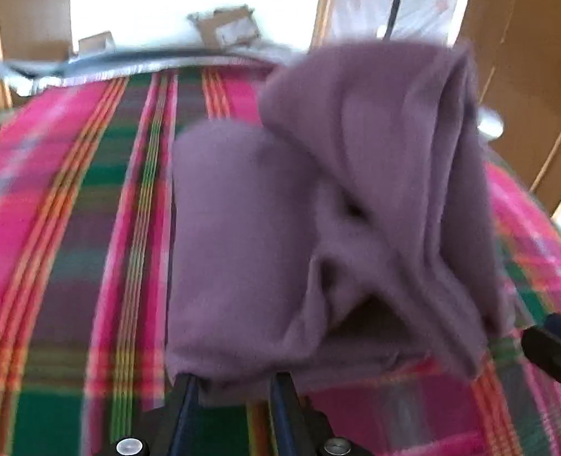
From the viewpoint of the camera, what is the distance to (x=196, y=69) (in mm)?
483

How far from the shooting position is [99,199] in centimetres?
23.5

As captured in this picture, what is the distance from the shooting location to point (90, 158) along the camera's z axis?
0.918 feet

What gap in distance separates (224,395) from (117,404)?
0.059 meters

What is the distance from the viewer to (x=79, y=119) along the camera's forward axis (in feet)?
1.137

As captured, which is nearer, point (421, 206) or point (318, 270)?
point (421, 206)

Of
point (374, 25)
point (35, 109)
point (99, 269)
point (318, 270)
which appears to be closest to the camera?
point (318, 270)

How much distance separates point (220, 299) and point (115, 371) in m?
0.074

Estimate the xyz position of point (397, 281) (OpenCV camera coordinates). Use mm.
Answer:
(36, 15, 100)

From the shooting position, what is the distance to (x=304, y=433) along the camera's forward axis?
77 mm

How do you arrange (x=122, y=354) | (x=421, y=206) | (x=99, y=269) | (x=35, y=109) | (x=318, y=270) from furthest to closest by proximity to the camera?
(x=35, y=109) > (x=99, y=269) > (x=122, y=354) > (x=318, y=270) > (x=421, y=206)

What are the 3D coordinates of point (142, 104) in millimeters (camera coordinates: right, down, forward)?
(-166, -163, 389)

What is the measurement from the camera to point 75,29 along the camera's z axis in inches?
39.92

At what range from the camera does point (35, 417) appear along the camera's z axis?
0.111 metres

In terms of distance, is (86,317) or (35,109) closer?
(86,317)

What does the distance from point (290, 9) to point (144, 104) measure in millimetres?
1071

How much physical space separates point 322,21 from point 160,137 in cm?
120.1

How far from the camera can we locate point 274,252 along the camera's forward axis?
13.4 centimetres

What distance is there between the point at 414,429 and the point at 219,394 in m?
0.108

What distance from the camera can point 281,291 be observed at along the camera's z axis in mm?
125

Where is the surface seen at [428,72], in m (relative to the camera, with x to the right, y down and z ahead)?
(0.044, -0.048, 0.088)

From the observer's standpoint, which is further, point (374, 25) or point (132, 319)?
point (374, 25)
